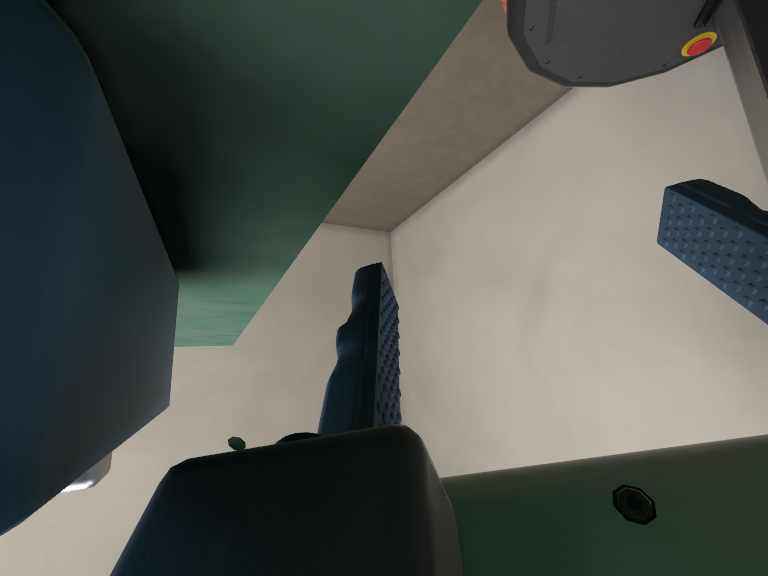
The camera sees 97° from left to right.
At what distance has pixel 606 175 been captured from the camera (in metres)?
0.917

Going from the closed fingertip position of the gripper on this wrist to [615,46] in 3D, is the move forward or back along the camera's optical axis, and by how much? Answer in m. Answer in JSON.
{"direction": "forward", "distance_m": 0.472}

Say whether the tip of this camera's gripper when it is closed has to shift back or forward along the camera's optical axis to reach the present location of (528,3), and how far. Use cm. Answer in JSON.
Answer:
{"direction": "forward", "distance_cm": 39.0}

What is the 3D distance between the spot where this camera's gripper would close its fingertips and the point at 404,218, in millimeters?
1793

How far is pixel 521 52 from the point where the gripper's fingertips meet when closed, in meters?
0.682

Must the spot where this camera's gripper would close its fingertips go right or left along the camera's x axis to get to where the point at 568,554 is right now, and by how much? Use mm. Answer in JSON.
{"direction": "right", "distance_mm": 18}

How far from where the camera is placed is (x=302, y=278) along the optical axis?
69.78 inches

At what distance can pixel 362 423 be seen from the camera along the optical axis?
7.5 cm

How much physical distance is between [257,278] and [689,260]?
0.464ft

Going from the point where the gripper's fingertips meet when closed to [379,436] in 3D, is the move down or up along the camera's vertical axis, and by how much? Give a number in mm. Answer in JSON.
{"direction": "down", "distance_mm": 17}

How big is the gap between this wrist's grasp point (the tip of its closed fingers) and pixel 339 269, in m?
1.757

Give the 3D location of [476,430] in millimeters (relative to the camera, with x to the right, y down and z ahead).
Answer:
(356, 548, 1317)

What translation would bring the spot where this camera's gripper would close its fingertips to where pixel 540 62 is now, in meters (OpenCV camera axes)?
(0.287, -0.416, 0.497)

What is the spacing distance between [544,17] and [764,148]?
1.213 feet

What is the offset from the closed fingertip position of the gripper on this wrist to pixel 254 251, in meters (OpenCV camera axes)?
(-0.038, -0.008, -0.046)

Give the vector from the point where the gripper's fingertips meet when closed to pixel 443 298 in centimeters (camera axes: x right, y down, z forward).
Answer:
(26.7, 5.0, 141.5)

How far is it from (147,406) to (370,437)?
0.049m

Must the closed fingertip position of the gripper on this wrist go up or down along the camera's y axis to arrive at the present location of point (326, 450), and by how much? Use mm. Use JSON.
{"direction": "down", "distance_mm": 19}

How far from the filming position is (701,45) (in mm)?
603

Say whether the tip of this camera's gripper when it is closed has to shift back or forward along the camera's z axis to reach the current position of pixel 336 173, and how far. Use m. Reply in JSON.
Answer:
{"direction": "back", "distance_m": 0.081}
